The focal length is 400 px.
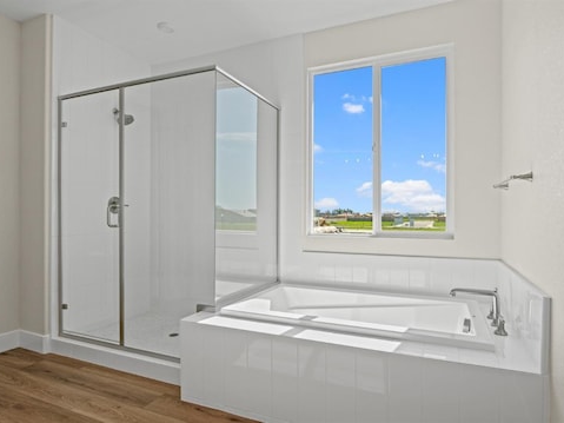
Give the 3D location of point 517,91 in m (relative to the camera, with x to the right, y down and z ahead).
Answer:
(1.23, -0.63, 2.06)

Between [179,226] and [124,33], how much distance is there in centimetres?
167

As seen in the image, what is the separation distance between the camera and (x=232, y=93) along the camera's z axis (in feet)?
8.52

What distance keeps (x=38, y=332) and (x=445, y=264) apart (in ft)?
9.64

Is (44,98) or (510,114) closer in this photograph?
(510,114)

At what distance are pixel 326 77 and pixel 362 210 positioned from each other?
3.55ft

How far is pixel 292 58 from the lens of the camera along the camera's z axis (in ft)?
10.2

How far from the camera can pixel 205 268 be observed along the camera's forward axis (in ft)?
8.37

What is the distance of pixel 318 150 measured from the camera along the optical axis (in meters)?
3.12

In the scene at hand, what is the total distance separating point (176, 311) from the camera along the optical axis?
2678 millimetres

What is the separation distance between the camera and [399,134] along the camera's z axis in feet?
9.49

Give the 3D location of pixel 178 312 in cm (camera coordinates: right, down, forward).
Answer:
(-69, 68, 266)

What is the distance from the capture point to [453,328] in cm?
244

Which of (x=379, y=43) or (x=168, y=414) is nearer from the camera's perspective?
(x=168, y=414)

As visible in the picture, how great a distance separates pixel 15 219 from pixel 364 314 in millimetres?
2661

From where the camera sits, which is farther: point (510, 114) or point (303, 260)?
point (303, 260)

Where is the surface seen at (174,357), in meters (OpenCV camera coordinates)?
(-0.66, 0.90, 2.45)

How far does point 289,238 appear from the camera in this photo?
3.11 metres

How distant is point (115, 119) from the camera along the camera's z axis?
282 cm

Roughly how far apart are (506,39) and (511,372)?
1.89 meters

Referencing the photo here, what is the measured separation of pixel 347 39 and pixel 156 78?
1.42 metres
